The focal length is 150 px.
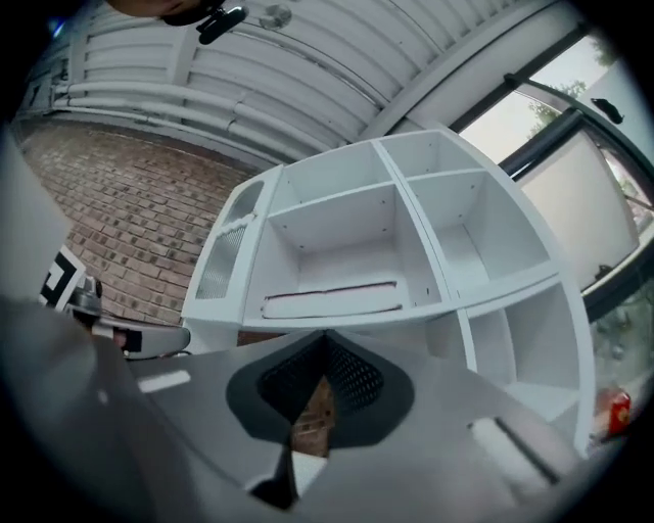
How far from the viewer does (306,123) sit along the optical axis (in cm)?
119.7

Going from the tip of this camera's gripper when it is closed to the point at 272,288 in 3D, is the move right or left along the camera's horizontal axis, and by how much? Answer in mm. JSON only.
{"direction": "left", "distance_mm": 155}

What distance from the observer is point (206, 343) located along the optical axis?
420 mm

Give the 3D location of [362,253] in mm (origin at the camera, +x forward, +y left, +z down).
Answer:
(562, -128, -9)

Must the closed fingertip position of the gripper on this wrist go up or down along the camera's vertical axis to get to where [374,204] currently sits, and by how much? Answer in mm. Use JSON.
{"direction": "up", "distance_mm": 202}

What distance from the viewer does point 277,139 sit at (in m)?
1.01

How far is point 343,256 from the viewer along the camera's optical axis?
0.58 m

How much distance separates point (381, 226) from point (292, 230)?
30.3 centimetres

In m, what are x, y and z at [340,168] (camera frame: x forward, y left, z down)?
(0.619, -0.057, -0.385)

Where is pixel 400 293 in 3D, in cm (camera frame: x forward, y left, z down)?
(45.2, -22.7, 11.8)

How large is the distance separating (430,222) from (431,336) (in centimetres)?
37.2

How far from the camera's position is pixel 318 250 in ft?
2.06

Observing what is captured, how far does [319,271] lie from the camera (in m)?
0.59

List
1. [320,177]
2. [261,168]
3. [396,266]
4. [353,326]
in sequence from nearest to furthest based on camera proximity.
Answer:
[353,326]
[396,266]
[320,177]
[261,168]

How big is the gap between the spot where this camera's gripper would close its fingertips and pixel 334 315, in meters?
0.16

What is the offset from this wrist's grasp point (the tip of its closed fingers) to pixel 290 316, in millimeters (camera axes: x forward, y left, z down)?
(177, 64, 63)

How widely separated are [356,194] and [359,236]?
0.18 m

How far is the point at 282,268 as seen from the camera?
1.652 ft

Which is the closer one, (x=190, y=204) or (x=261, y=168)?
(x=190, y=204)

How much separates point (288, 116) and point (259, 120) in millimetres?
444

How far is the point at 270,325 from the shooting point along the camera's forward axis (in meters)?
0.28

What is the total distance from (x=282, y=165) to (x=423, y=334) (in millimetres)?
832

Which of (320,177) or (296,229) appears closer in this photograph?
(296,229)

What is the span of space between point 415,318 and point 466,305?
8.4 centimetres

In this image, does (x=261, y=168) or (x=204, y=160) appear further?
(x=261, y=168)

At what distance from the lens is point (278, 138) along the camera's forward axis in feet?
3.30

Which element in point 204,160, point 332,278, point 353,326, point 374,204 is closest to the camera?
point 353,326
